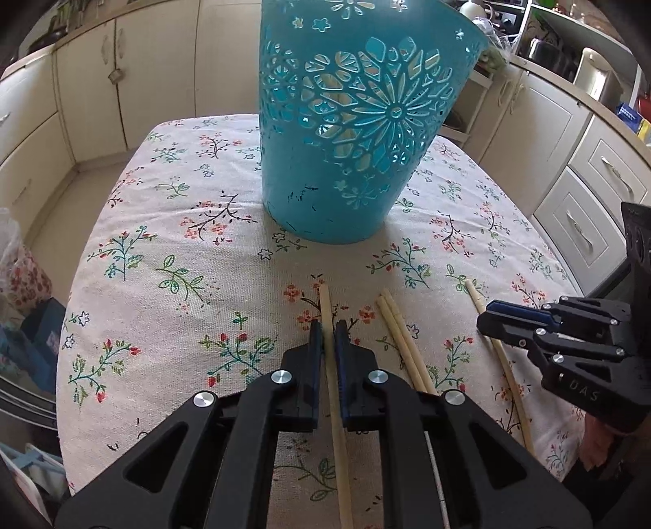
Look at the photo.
Prompt: What's the camera depth reading for point column 196, row 286? Measure in centimetres. Answer in a sentence.
Response: Point column 196, row 286 sits about 13.2 cm away.

Prompt: i need the depth for point column 300, row 92
Measure in centimetres. Tell me briefly.
Response: 9.4 cm or so.

Prompt: Point column 409, row 339 — depth? Measure in centimetres. Answer in a sentence.
Response: Its depth is about 13.4 cm.

